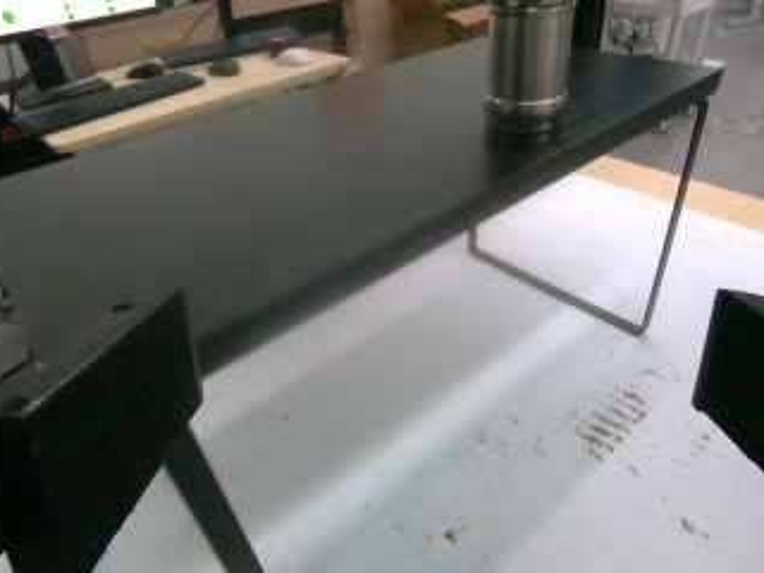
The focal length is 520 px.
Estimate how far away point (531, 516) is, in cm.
32.6
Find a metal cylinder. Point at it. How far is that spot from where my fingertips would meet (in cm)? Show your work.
Where the fingertips would meet: at (438, 321), depth ≈ 11.4 cm
Metal cylinder: at (528, 22), depth ≈ 23.3 cm
Forward = object depth - fingertip depth = 23.3 - 11.4 = 11.9 cm
Right of the fingertips ≈ 5.1 cm
Down from the fingertips ≈ -12.7 cm
Straight-line distance = √(forward² + right² + down²) = √(11.9² + 5.1² + (-12.7)²) = 18.1 cm
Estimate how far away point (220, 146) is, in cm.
28.4
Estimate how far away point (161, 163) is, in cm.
27.2
